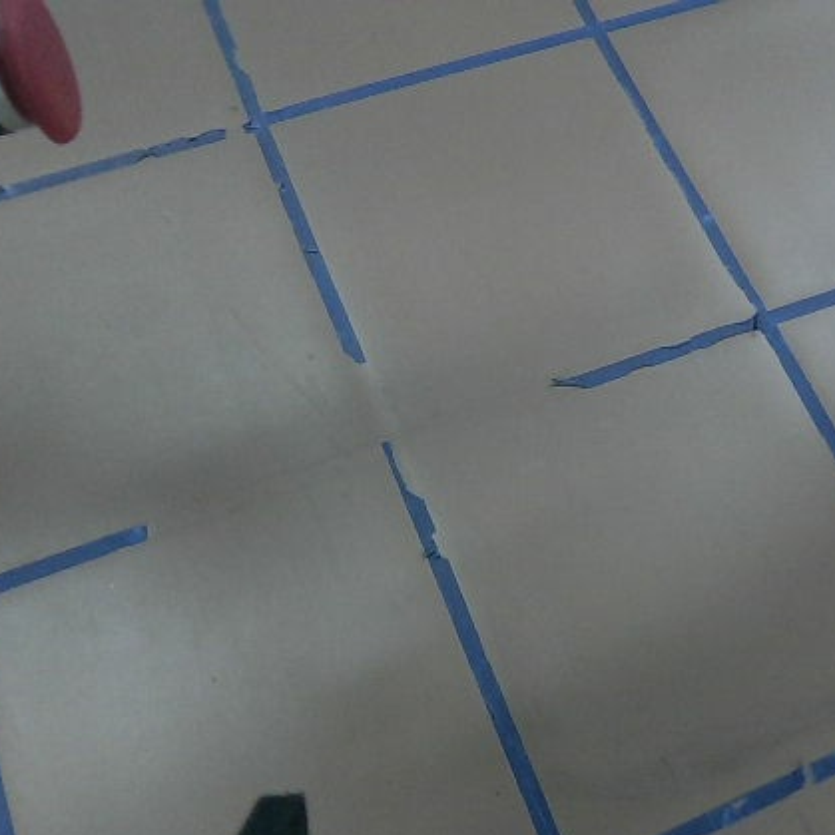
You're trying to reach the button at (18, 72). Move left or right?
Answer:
Left.
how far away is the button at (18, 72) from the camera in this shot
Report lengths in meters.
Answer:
Approx. 0.229 meters.
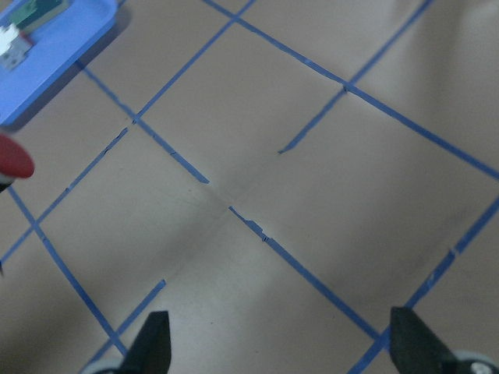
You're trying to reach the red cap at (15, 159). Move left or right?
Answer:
Left.
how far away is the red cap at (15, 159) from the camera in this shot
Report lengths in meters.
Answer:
Approx. 0.241 meters.
